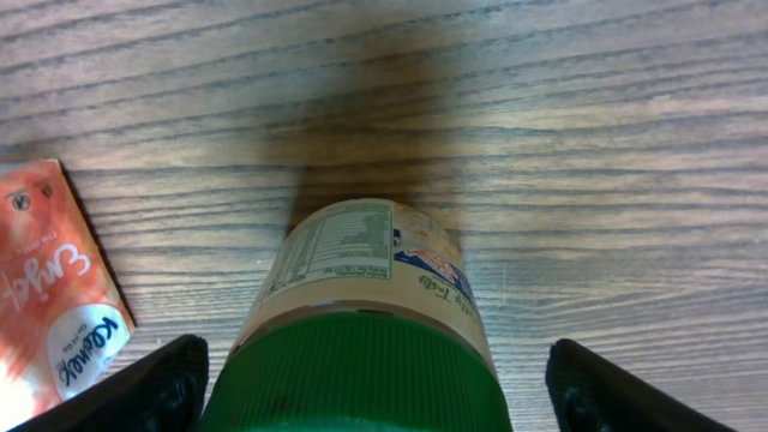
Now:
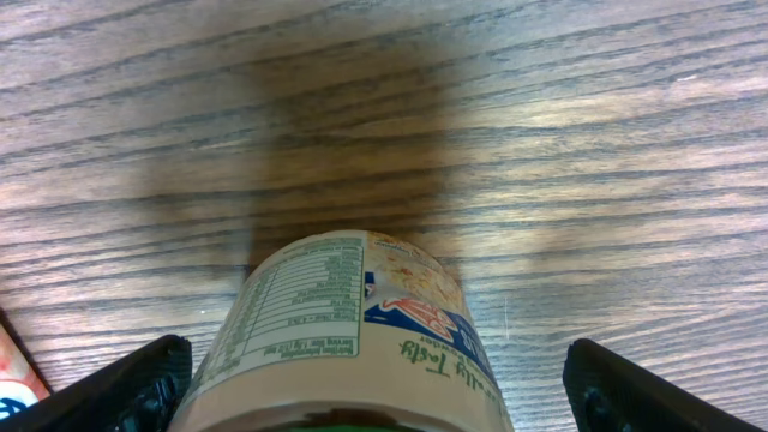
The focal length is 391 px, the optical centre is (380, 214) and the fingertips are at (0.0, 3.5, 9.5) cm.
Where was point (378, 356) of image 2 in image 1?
[404, 281]
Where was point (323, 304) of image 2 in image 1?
[364, 245]
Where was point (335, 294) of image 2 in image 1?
[372, 240]
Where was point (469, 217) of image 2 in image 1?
[479, 198]
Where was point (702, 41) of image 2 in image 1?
[675, 68]
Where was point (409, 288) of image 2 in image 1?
[426, 244]
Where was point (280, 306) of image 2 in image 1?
[331, 245]
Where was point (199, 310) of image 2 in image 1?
[256, 260]
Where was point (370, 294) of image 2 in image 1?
[397, 244]
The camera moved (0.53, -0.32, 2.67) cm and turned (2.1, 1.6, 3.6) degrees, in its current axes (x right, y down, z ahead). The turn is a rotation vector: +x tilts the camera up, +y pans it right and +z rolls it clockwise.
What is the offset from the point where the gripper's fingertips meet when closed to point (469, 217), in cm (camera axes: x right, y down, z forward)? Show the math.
Same point in image 1: (479, 198)
Lens distortion: small
Without the rotation = (479, 198) rotated by (-2.1, -1.6, -3.6) degrees = (467, 207)
Disparity in y = 207 - 217 = -10 px
Pixels from centre = 207 - 214 = -7 px
Depth = (focal length × move down - pixels from centre × move ahead) / disparity = (391 × (-0.32) - (-7) × 2.67) / (-10) = (-125.12 - (-18.69)) / (-10) = -106.43 / (-10) = 10.6 cm
Right of the camera = (x - centre x) × depth / focal length = (469 - 380) × 10.6 / 391 = 2.4 cm
Down from the camera = (y - centre y) × depth / focal length = (217 - 214) × 10.6 / 391 = 0.1 cm
Offset = (right, down, depth) - fingertips = (2.4, 0.1, 10.6) - (0.0, 3.5, 9.5) = (2.4, -3.4, 1.1) cm
Between the fingers? no
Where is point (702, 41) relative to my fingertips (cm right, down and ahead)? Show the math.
Same point in image 1: (675, 68)
Lens distortion: small
Without the rotation = (675, 68) rotated by (-2.1, -1.6, -3.6) degrees = (646, 70)
Disparity in x = 646 - 702 = -56 px
Pixels from centre = 646 - 380 = 266 px
Depth = (focal length × move right - pixels from centre × move ahead) / disparity = (391 × 0.53 - 266 × 2.67) / (-56) = (207.23 - 710.22) / (-56) = -502.99 / (-56) = 9.0 cm
Right of the camera = (x - centre x) × depth / focal length = (702 - 380) × 9.0 / 391 = 7.4 cm
Down from the camera = (y - centre y) × depth / focal length = (41 - 214) × 9.0 / 391 = -4.0 cm
Offset = (right, down, depth) - fingertips = (7.4, -4.0, 9.0) - (0.0, 3.5, 9.5) = (7.4, -7.5, -0.5) cm
Between the fingers? no
